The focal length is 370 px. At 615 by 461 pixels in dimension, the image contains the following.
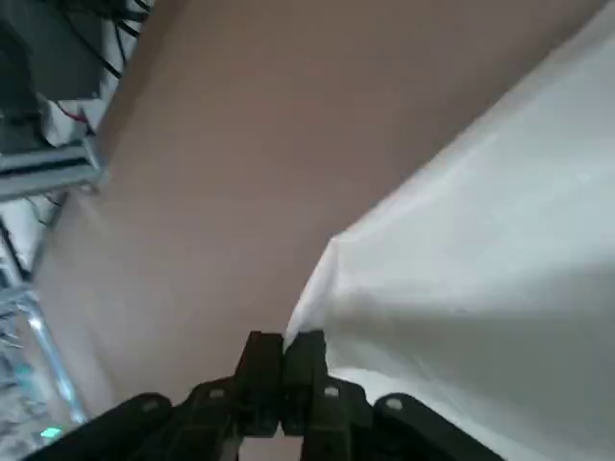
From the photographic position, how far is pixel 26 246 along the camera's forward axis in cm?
105.5

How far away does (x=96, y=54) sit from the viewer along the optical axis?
320 mm

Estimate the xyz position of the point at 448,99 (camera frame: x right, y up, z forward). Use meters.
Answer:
(0.051, 0.050, 0.136)

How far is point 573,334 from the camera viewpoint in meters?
0.126

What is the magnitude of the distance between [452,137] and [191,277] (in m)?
0.267

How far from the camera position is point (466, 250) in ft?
0.467

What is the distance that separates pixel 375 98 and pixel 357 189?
0.042 meters

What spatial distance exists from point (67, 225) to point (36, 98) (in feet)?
0.694

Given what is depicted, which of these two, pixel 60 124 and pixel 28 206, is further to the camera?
pixel 28 206

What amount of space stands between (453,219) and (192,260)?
24.3cm

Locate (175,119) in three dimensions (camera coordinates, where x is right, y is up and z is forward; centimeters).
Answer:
(-10.0, 8.5, 27.4)

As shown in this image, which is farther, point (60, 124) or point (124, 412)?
point (60, 124)

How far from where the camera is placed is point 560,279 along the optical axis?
0.409 feet

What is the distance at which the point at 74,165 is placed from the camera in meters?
0.413

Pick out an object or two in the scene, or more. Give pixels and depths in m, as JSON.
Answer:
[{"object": "cloth", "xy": [462, 288], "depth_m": 0.146}]

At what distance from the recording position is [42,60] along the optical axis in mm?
307

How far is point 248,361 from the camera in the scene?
11.9 cm
